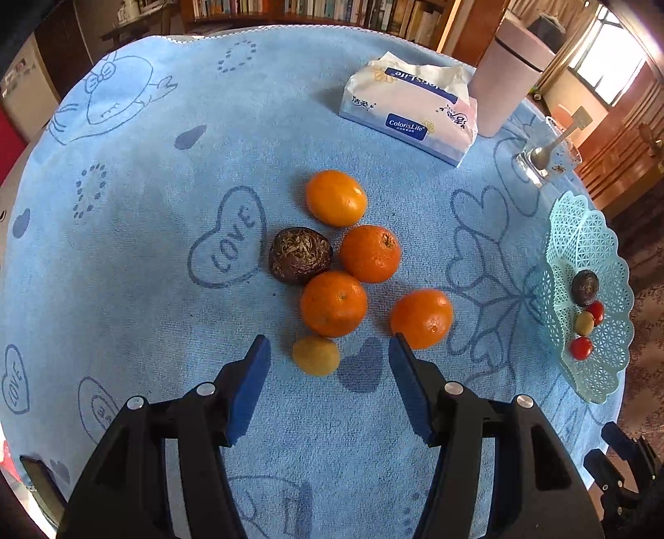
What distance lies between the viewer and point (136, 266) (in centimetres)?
15.8

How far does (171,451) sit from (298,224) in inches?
7.70

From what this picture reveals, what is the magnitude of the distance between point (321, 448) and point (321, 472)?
20mm

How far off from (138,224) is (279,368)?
16.3 cm

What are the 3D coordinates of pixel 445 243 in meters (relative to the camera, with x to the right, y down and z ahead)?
(0.093, -0.024, 0.189)

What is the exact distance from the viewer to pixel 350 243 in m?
0.153

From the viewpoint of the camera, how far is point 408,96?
0.177 meters

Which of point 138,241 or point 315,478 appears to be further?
point 138,241

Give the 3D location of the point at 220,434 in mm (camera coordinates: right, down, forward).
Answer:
(-32, 47, 59)

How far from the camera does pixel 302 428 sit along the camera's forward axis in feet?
0.466

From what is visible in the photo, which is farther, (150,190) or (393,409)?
(150,190)

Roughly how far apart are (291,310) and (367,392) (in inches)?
2.90

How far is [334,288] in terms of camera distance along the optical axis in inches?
5.56

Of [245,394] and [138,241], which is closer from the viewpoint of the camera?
[245,394]

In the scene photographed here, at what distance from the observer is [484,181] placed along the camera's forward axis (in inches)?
8.33

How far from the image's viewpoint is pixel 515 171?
0.226 metres

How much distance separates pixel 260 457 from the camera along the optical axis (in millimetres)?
133

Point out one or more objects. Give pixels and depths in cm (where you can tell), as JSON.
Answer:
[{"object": "tissue pack", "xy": [408, 112], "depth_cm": 18.3}, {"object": "small yellow-brown fruit", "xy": [316, 355], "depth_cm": 13.9}, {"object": "spoon", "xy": [543, 160]}, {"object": "pink tumbler", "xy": [512, 69]}, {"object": "dark wrinkled fruit", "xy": [299, 255], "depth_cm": 15.4}, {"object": "basket", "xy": [568, 232]}]
